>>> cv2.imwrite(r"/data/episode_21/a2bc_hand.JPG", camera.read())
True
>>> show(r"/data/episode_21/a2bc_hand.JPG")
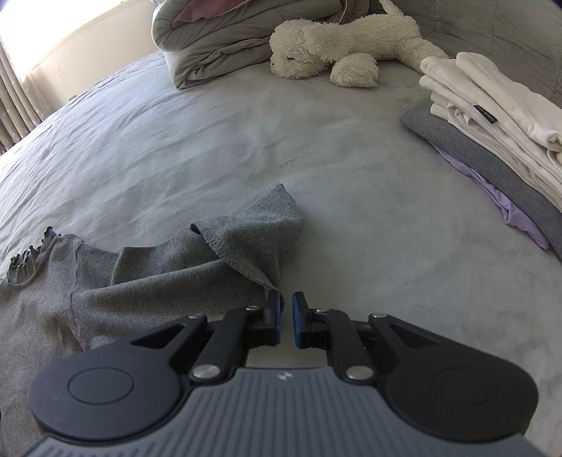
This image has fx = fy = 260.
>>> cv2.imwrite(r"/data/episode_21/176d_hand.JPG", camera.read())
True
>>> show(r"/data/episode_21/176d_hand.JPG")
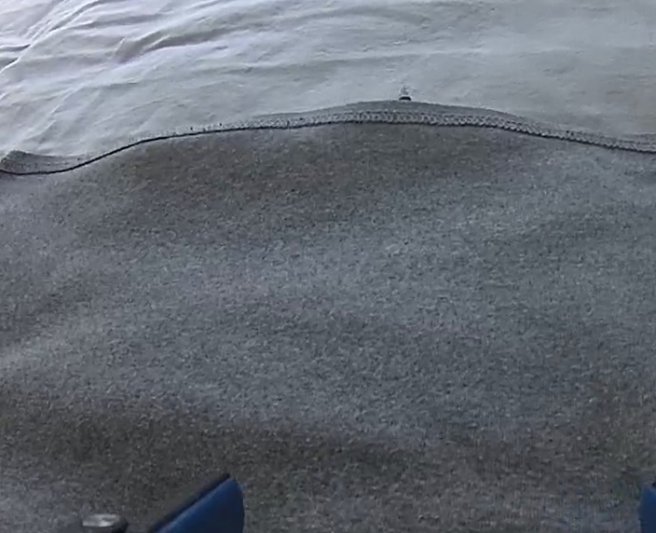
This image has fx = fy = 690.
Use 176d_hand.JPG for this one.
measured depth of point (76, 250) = 11 inches
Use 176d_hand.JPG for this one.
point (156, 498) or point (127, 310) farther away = Point (127, 310)
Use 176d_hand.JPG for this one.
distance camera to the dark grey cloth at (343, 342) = 8 inches
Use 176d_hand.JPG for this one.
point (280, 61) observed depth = 16 inches
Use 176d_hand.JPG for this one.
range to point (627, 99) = 12 inches
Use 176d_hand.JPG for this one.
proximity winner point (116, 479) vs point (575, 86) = Point (116, 479)
